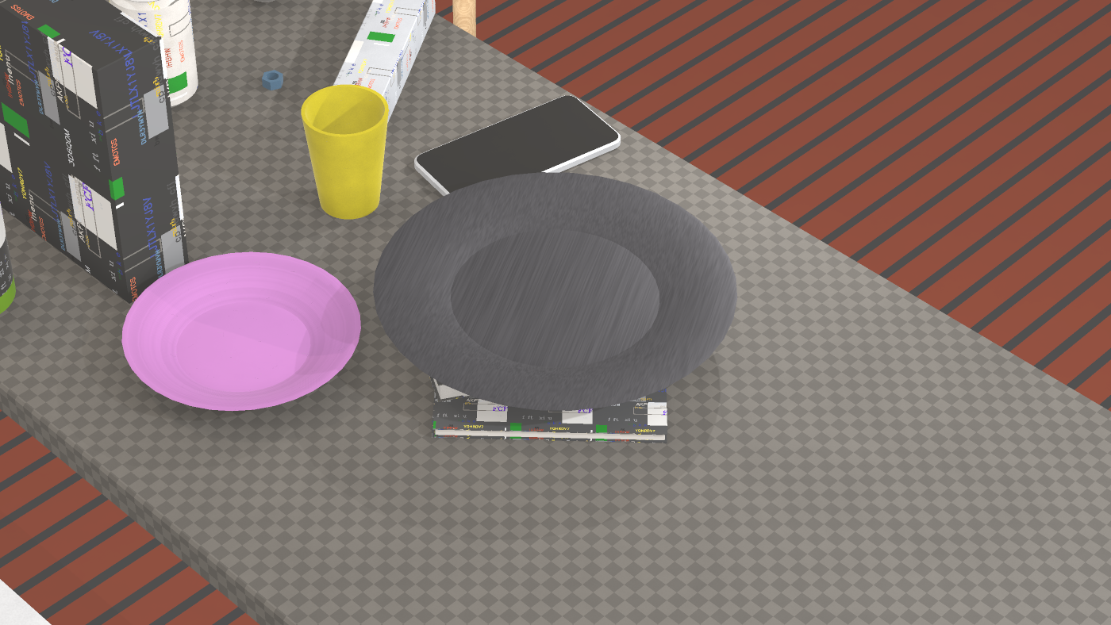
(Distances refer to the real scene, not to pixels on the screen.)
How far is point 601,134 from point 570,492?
1.314 ft

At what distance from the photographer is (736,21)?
3.222m

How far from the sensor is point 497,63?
79.40 inches

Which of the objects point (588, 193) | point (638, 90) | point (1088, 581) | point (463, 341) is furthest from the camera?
point (638, 90)

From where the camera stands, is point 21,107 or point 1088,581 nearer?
point 1088,581

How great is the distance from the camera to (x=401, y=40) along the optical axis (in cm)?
197.5

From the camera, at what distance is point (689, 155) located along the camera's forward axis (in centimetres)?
299.5

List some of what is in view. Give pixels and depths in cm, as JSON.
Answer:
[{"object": "nut", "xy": [272, 80], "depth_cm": 197.8}, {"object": "cup", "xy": [347, 147], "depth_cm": 179.8}]

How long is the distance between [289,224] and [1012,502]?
604 millimetres

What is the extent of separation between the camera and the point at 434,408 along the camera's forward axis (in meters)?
1.685

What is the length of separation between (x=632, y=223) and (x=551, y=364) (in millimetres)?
165

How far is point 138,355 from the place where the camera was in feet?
5.601

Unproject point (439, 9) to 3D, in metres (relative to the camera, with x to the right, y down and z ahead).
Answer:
(-0.160, -0.415, 3.230)

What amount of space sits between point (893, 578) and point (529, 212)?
423 mm

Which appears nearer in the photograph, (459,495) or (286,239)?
(459,495)

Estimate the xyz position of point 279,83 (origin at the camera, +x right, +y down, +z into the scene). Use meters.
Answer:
(-0.232, -0.193, 1.980)

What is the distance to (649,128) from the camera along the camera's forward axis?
3.036 metres

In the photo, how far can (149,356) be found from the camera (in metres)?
1.713
